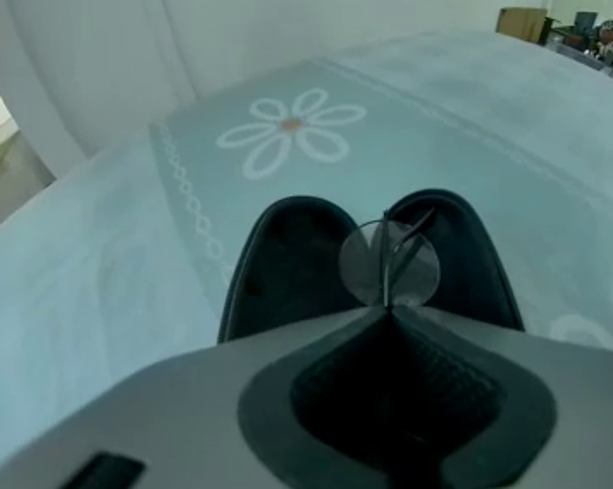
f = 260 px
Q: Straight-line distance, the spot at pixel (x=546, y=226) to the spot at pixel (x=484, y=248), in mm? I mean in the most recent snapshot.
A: 98 millimeters
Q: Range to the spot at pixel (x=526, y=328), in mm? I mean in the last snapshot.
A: 116 millimeters
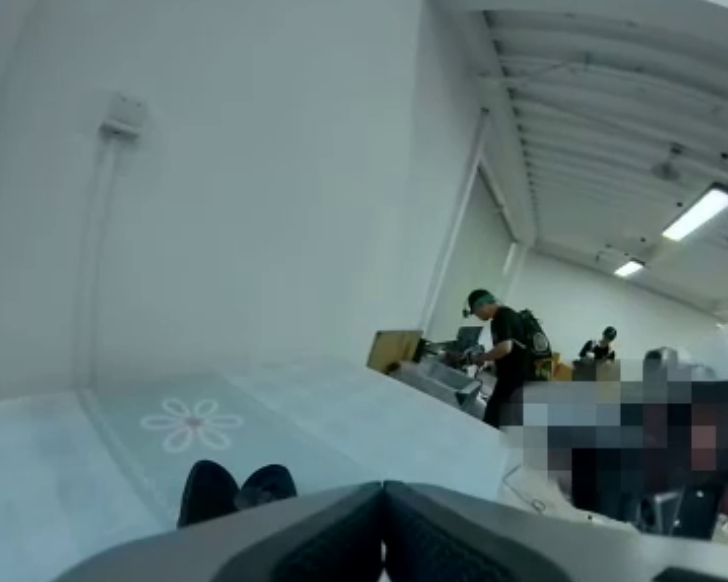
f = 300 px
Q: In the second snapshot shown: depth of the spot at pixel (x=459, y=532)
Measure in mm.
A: 61 millimeters
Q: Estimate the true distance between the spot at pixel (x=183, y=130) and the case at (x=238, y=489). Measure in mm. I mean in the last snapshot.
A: 761 millimeters
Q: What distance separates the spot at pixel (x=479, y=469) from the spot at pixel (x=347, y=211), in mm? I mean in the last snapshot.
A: 1001 millimeters
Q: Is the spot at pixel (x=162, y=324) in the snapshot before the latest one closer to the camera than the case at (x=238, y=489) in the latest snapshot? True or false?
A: True
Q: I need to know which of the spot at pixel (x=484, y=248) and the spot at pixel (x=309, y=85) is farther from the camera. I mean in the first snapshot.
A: The spot at pixel (x=309, y=85)
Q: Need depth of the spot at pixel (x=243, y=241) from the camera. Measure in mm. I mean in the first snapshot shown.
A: 193 millimeters
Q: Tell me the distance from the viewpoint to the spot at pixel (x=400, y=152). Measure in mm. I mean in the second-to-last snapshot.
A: 206 millimeters
